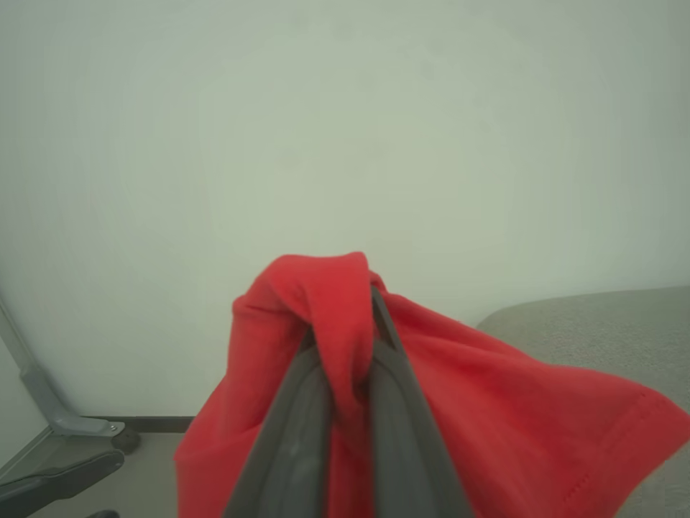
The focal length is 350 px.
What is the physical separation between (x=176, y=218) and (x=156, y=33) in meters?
0.274

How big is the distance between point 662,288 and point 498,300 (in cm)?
23.7

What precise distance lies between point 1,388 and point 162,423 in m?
0.349

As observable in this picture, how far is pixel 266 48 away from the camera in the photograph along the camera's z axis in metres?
0.503

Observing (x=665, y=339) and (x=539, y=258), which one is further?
(x=539, y=258)

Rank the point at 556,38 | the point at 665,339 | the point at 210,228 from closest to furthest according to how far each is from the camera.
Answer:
the point at 665,339 < the point at 556,38 < the point at 210,228

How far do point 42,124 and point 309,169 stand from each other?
1.517 ft

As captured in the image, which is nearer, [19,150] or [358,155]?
[358,155]

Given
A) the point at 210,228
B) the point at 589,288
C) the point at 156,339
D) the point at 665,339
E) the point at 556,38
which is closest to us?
the point at 665,339

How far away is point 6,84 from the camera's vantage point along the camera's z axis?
596mm

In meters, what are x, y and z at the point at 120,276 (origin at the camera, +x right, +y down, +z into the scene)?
(-0.441, 0.035, 0.713)

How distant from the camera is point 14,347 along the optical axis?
0.810m

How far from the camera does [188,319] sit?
71.7cm

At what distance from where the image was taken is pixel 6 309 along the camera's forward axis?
0.803 meters

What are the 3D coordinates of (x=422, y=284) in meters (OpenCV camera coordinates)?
(0.130, 0.042, 0.585)

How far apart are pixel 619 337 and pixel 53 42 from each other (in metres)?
0.882

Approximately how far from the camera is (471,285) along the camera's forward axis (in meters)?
0.566

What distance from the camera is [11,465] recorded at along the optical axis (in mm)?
766

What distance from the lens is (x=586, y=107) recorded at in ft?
1.461

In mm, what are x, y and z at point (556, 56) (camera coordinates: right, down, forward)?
(262, -252, 433)

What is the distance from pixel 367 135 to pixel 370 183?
0.067 meters

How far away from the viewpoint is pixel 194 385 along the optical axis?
780mm

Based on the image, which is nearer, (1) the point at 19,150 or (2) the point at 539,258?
(2) the point at 539,258
